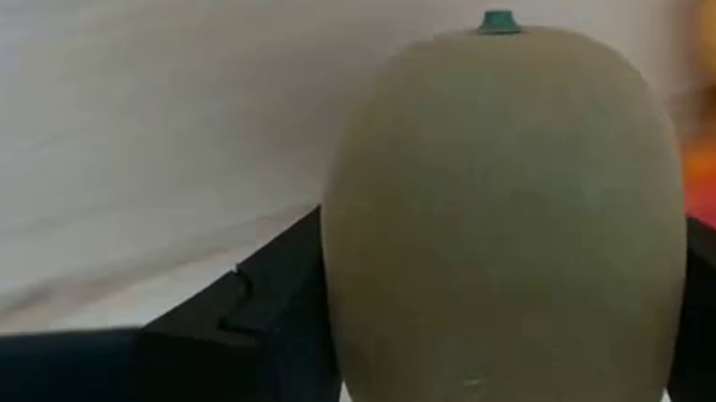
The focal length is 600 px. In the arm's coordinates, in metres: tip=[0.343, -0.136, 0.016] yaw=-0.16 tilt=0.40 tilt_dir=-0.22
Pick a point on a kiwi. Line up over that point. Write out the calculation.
Kiwi: at (502, 235)
Spot straight below the gripper: (493, 216)
Offset right in the image ≈ -0.017 m
Offset up in the image ≈ 0.020 m (as if seen from straight overhead; perspective puts the point's pixel below the landing spot)
Image right, in the arm's axes = (cos(yaw), sin(yaw)) = (cos(-0.16), sin(-0.16)) = (0.987, -0.159)
Image up, in the arm's axes = (-sin(yaw), cos(yaw)) = (0.159, 0.987)
Move = offset right × image right + offset up × image up = -0.017 × (0.987, -0.159) + 0.020 × (0.159, 0.987) = (-0.014, 0.022) m
New position = tip + move = (0.343, -0.136) + (-0.014, 0.022) = (0.329, -0.114) m
Distance to move = √((-0.014)² + 0.022²) = 0.026 m
Lined up before moving (within 0.02 m)? 0.026 ≥ 0.02, so no
